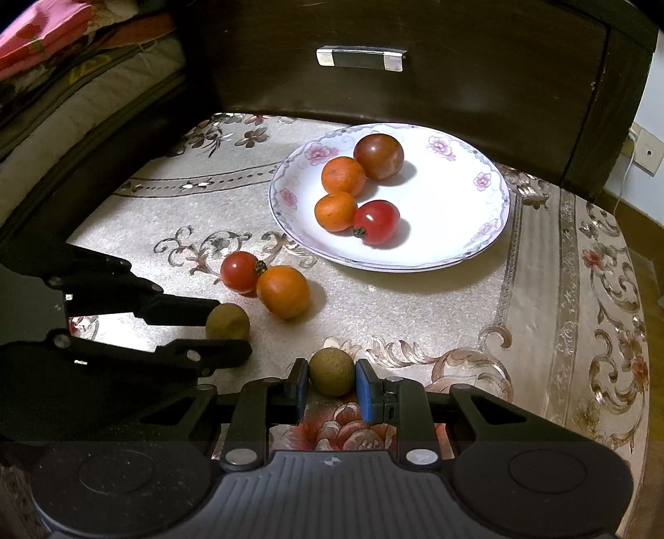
Question: How much jaw opening does the red tomato seen at (377, 217) require, in metres?
Answer: Maybe 0.029 meters.

